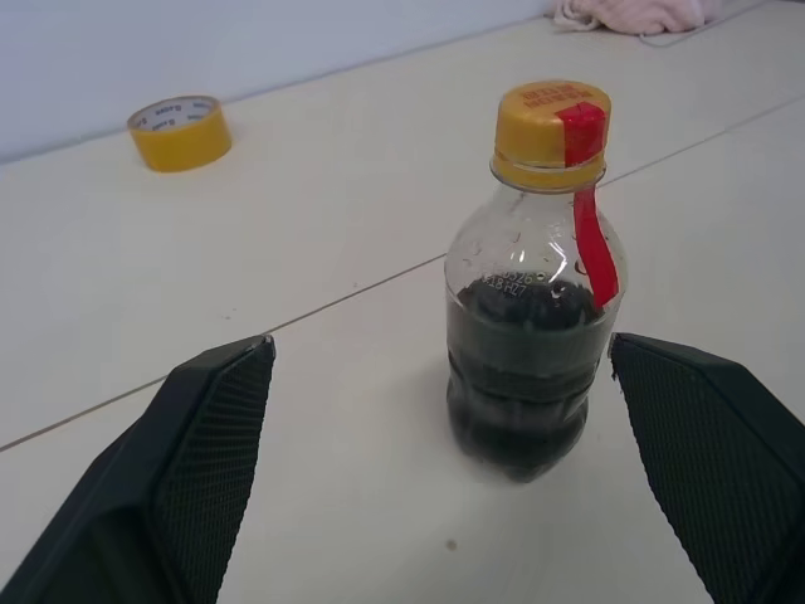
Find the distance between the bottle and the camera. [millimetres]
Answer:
149
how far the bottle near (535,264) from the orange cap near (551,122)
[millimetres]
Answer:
43
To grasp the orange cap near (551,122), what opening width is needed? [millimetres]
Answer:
28
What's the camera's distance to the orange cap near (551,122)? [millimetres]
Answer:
123
